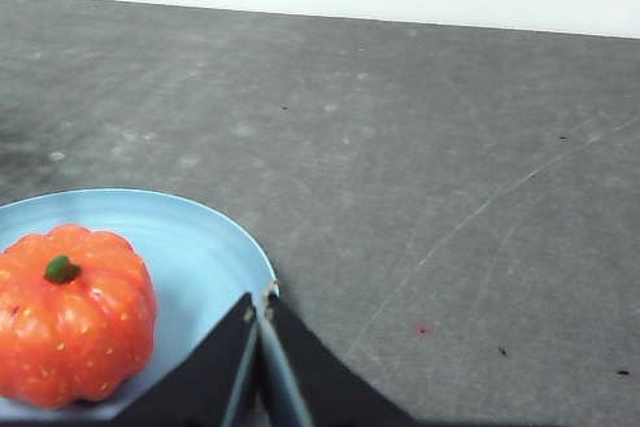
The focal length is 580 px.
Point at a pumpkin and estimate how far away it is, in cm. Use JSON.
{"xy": [56, 313], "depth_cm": 22.8}
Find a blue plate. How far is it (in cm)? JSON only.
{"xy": [186, 229], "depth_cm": 34.4}
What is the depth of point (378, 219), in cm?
37.3
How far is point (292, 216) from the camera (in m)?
0.378
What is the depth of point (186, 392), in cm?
8.5
